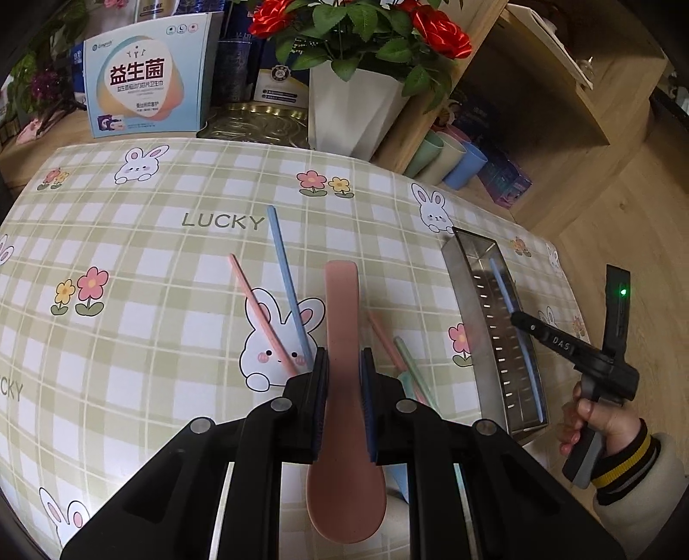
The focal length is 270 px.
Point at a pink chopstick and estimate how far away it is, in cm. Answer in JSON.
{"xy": [374, 319], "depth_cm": 26.2}
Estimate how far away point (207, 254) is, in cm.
23.9
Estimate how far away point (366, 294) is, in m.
0.277
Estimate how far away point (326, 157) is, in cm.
37.7
